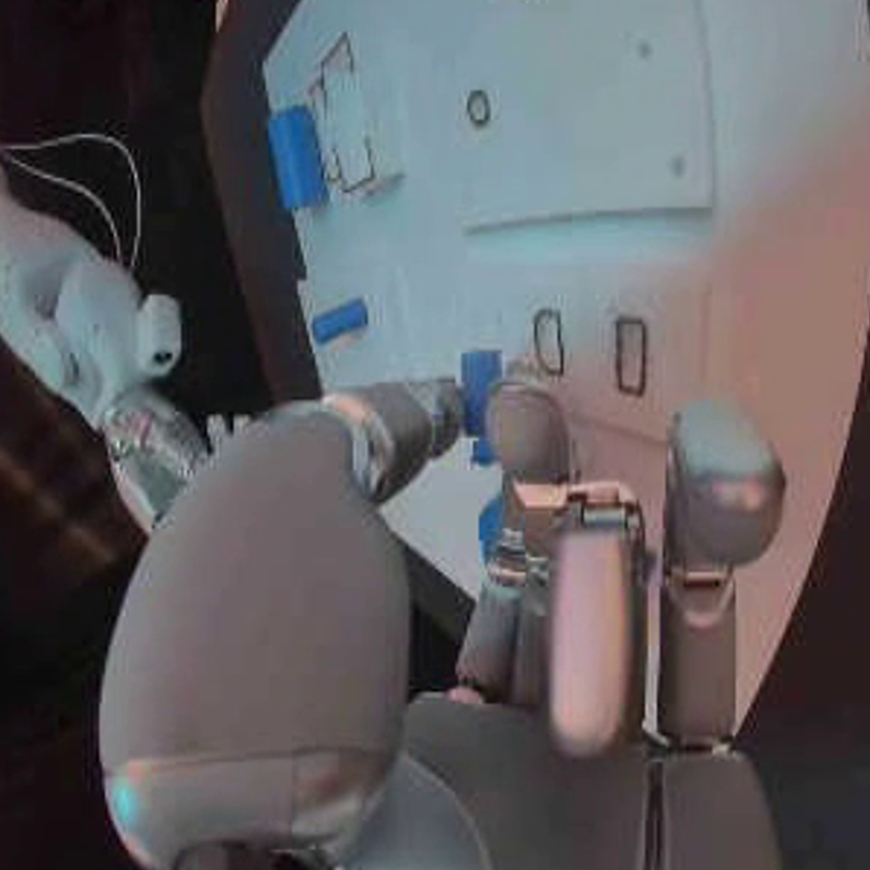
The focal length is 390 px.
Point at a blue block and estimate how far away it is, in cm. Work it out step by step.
Location: (293, 135)
Opposite edges: (287, 108), (306, 205)
Apparent size = √((306 - 287)² + (205 - 108)²) = 99 px
Actual size ≈ 6.1 cm
Depth = focal length × actual size / apparent size = 390 × 6.1 / 99 = 24.0 cm
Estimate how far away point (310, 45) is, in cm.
20.4
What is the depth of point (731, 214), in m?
0.092
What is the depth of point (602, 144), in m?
0.110
